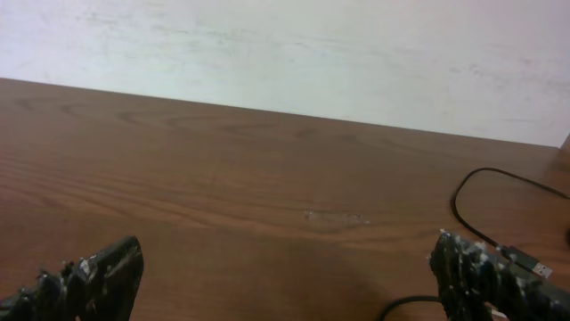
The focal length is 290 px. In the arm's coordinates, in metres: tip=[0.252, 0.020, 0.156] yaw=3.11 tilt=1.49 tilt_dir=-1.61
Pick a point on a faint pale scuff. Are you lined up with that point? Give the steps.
Faint pale scuff: at (334, 218)
Spot straight below the gripper: below the image
Error right in the image: about 0.073 m
Error up in the image: about 0.210 m
Image right, in the arm's axes = (cos(yaw), sin(yaw)) = (cos(3.11), sin(3.11)) = (-1.000, 0.032)
Image up, in the arm's axes = (-sin(yaw), cos(yaw)) = (-0.032, -1.000)
Move = error right * image right + error up * image up = 0.073 * (-1.000, 0.032) + 0.210 * (-0.032, -1.000) = (-0.080, -0.208) m
Target = tip + move = (0.252, 0.020) + (-0.080, -0.208) = (0.172, -0.188) m
Distance to move = sqrt((-0.080)^2 + (-0.208)^2) = 0.223 m
Lined up (within 0.02 m)? 0.223 >= 0.02, so no
